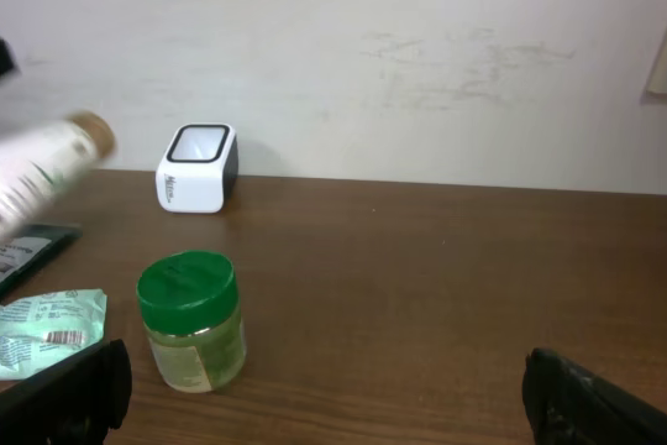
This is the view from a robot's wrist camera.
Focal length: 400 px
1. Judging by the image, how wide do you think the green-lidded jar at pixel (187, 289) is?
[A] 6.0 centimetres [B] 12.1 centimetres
A
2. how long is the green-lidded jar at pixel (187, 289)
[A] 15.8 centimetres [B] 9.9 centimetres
B
